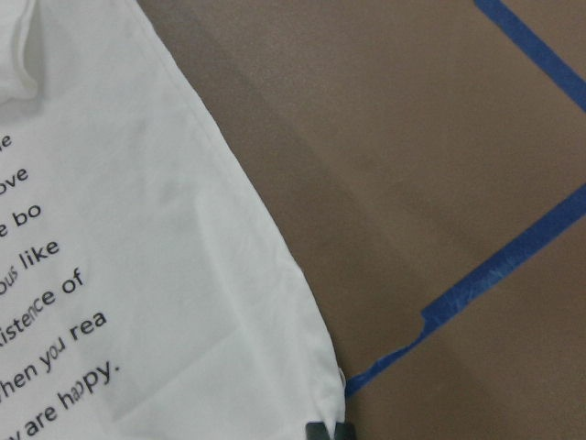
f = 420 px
depth of the surface at [422, 40]
About 21 centimetres

how far apart the surface at [404, 196] and the surface at [243, 148]
About 8 centimetres

10 centimetres — is the surface at [66, 101] closer than that to the camera? Yes or no?
No

Tell me the distance between the camera and the surface at [325, 262].
About 19 centimetres

Could you estimate how far the surface at [323, 423] is from the camera?
About 15 centimetres

